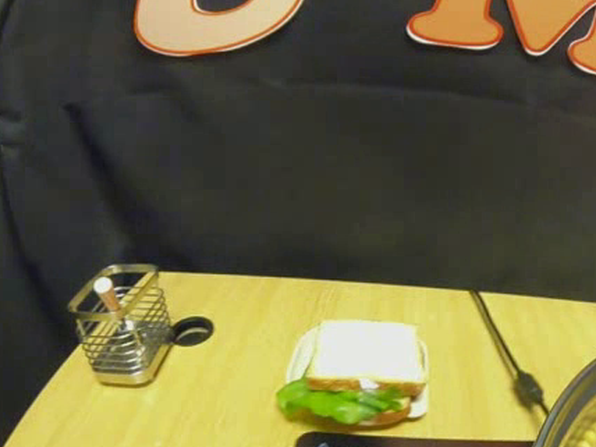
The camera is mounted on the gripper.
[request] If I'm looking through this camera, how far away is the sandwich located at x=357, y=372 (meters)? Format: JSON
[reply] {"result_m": 0.354}
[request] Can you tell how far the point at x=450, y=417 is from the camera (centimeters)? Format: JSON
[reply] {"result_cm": 34.7}
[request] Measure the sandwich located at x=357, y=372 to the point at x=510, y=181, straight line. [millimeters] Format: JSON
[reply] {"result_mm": 351}
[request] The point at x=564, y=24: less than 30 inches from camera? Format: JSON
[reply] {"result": true}
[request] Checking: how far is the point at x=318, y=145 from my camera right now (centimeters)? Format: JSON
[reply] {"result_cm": 57.0}
